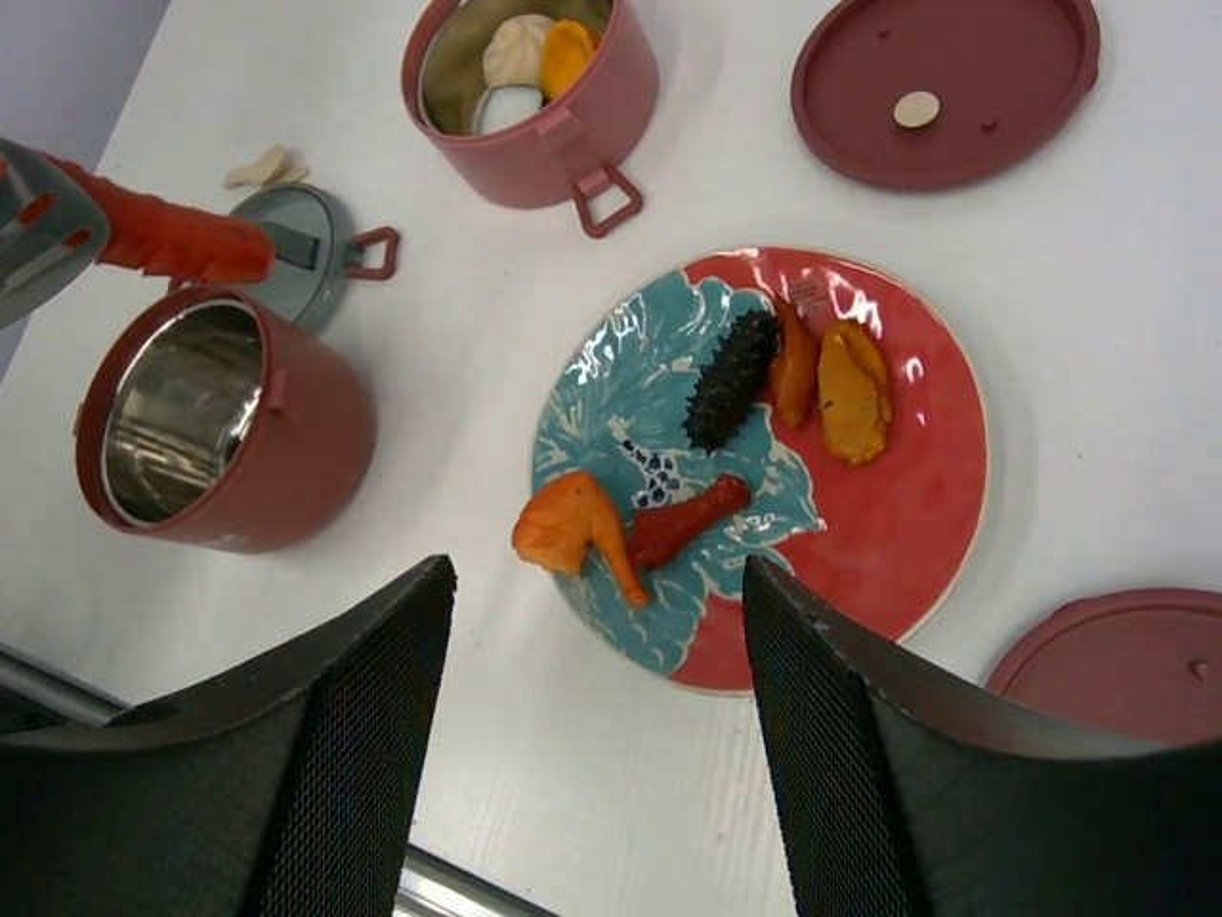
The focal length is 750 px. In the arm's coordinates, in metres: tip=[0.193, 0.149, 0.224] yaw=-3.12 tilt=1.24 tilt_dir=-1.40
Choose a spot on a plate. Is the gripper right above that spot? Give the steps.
Plate: at (875, 535)
Where the gripper would land: (778, 658)
Offset right in the picture ≈ 0.047 m
Offset up in the picture ≈ 0.049 m
Picture right, in the arm's axes = (cos(yaw), sin(yaw)) = (cos(-3.12), sin(-3.12)) = (-1.000, -0.022)
Picture up, in the arm's axes = (-sin(yaw), cos(yaw)) = (0.022, -1.000)
Move = offset right × picture right + offset up × picture up = 0.047 × (-1.000, -0.022) + 0.049 × (0.022, -1.000) = (-0.046, -0.050) m
Goal = tip + move = (0.193, 0.149) + (-0.046, -0.050) = (0.147, 0.099) m
Length of the move = √((-0.046)² + (-0.050)²) = 0.068 m
Lined up (within 0.02 m)? 0.068 ≥ 0.02, so no
